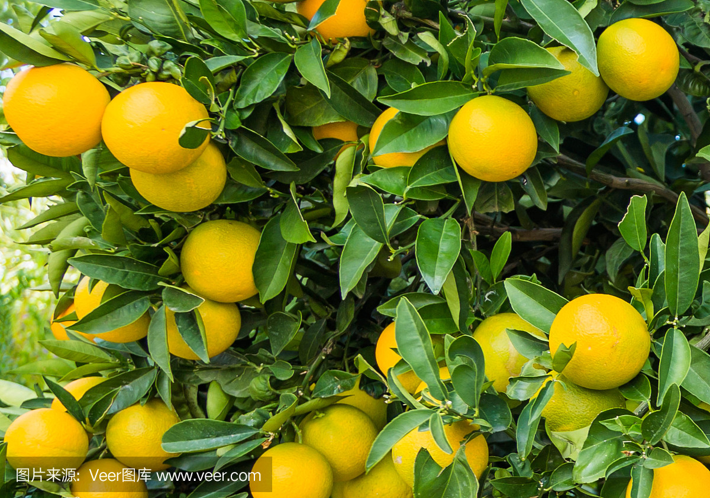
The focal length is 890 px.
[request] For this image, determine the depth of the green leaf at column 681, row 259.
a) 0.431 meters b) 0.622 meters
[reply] b
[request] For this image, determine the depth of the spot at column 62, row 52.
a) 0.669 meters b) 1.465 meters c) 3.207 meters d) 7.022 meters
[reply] a
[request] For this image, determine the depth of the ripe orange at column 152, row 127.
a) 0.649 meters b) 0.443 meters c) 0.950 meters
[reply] a
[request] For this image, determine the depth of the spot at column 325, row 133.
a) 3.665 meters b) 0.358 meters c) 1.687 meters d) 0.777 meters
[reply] d
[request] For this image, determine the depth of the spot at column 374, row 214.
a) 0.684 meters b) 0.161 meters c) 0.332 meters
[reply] a
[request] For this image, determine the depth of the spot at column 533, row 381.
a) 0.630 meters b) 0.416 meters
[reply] a
